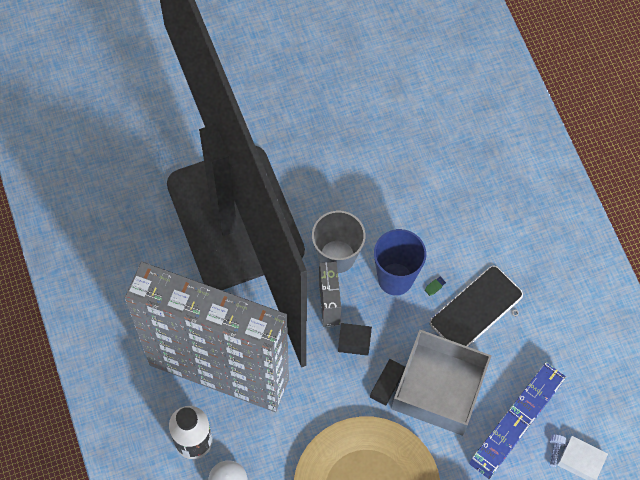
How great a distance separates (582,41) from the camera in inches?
118.87

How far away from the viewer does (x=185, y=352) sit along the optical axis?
1.881 m

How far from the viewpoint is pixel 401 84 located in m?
2.220

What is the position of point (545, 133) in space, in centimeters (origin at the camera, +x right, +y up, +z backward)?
(37.2, 17.6, -218.8)

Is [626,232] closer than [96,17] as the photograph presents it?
No

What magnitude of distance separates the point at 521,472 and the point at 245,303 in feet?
1.732

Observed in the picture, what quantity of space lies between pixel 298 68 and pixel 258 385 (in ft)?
1.970

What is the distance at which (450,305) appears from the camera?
2.062m

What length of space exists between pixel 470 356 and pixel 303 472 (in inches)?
12.08

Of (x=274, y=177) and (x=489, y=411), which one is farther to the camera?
(x=274, y=177)

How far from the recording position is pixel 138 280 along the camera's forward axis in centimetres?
175.5

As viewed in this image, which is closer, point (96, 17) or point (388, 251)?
point (388, 251)

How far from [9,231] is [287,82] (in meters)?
0.892

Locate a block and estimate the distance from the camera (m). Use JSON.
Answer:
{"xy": [354, 339], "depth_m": 2.007}

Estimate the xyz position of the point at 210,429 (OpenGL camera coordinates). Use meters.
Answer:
(-0.161, -0.279, -1.948)

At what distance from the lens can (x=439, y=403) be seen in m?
2.007

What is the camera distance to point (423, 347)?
204.1cm

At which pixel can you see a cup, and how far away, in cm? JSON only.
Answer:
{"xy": [338, 238], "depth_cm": 210.1}

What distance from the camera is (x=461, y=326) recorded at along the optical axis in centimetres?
204.9
